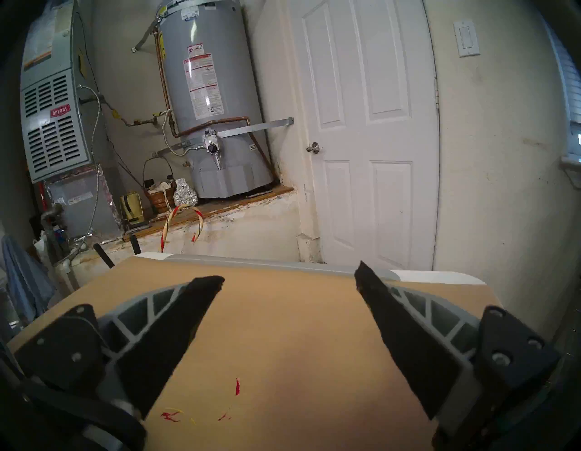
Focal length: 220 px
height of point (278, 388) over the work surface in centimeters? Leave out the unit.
0.0
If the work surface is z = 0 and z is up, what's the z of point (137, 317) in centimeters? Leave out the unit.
14.0
